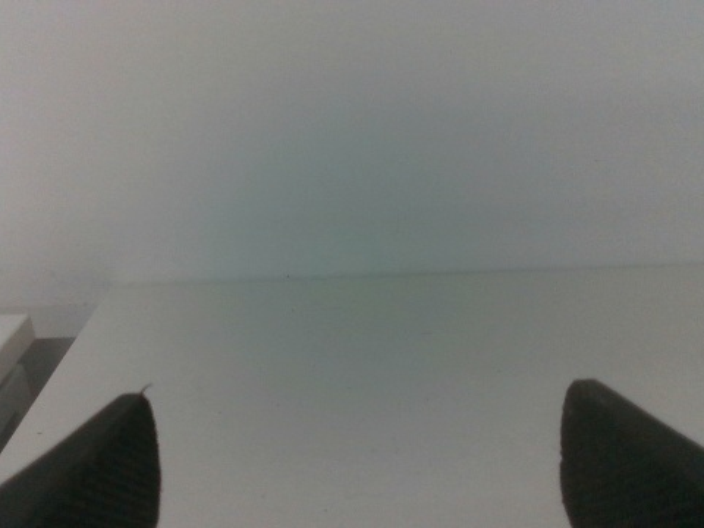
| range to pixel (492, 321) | 56.5 cm |
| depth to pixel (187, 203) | 62.8 cm |
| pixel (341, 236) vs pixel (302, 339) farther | pixel (341, 236) |
